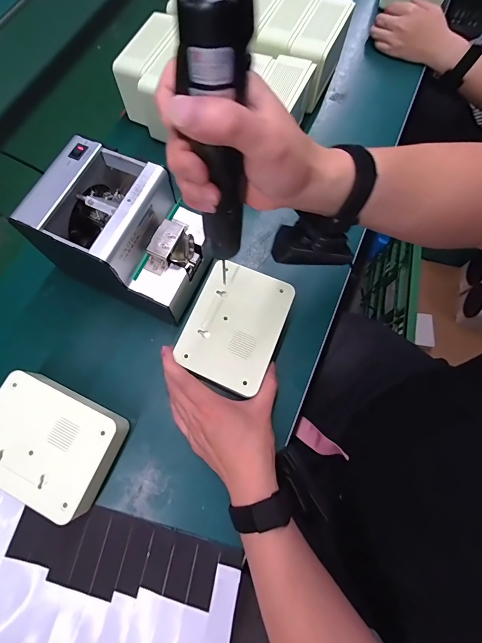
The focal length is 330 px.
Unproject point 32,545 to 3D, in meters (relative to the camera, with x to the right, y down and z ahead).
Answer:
(-0.225, 0.236, 0.361)

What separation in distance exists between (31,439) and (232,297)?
0.262 m

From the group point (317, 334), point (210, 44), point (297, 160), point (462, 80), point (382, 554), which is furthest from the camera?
point (462, 80)

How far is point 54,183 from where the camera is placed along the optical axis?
32.0 centimetres

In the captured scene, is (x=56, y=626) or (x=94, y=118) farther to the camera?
(x=94, y=118)

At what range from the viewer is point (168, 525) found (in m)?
0.378

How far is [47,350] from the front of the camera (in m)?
0.422

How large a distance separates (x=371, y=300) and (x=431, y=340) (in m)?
0.194

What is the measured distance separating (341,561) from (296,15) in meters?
0.723

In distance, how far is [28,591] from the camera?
0.352 m

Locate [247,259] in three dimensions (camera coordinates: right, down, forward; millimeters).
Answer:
(5, -90, 468)

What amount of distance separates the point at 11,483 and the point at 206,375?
218mm

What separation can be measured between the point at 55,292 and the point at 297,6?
0.575 metres

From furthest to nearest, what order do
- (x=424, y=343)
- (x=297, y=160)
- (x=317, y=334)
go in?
(x=424, y=343) → (x=317, y=334) → (x=297, y=160)

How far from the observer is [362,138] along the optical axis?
1.867 feet

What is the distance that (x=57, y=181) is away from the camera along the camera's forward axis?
32.1cm

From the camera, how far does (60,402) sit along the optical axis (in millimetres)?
349

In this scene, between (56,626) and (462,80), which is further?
(462,80)

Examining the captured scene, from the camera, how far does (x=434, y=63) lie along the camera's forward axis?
56.8cm

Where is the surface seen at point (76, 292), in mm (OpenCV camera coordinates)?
(-229, -42, 434)

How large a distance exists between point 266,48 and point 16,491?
632 millimetres

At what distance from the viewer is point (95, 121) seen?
0.656 m
